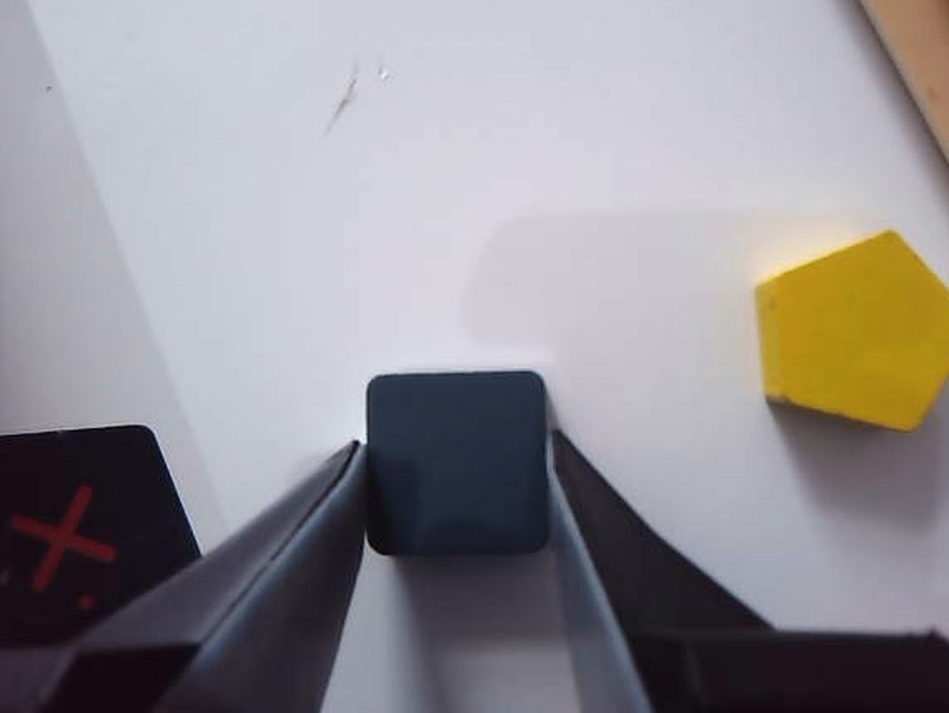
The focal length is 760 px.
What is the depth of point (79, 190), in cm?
20.5
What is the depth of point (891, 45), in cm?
13.9
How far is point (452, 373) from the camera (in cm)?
13.5
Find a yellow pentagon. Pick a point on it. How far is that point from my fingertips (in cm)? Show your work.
Where the fingertips would meet: at (455, 458), depth ≈ 13.7 cm
Yellow pentagon: at (866, 334), depth ≈ 13.2 cm
Forward = object depth - fingertip depth = 13.2 - 13.7 = -0.5 cm
Right of the fingertips ≈ 7.2 cm
Down from the fingertips ≈ -2.3 cm
Distance = sqrt(forward^2 + right^2 + down^2) = sqrt((-0.5)^2 + 7.2^2 + (-2.3)^2) = 7.6 cm
